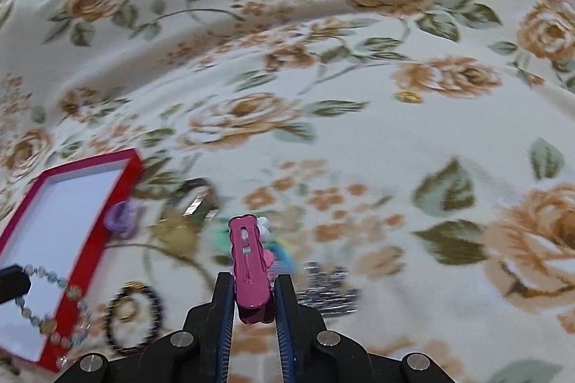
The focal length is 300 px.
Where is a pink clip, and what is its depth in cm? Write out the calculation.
Pixel: (251, 273)
Edge pixels: (234, 271), (266, 266)
Span in the image = √((266 - 234)² + (271 - 266)²) = 32 px
Real span ≈ 1.4 cm
Distance from the camera = focal length × real span / span in the image = 300 × 1.4 / 32 = 13.1 cm
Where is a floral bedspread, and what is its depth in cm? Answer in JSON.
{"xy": [367, 58], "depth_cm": 37.0}
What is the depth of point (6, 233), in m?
0.334
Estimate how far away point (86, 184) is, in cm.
39.1
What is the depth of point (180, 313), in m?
0.205
